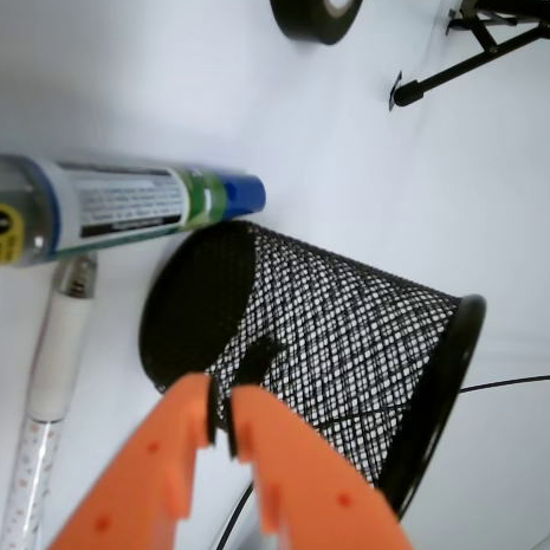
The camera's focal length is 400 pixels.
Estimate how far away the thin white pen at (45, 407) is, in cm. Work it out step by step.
Real span: about 1.2 cm
Edge pixels: (25, 403), (66, 412)
Span in pixels = sqrt((66 - 25)^2 + (412 - 403)^2) = 42 px
Distance from the camera = focal length * real span / span in pixels = 400 * 1.2 / 42 = 11.4 cm
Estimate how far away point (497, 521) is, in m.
0.757
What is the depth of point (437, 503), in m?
0.796
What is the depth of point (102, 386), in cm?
14.3
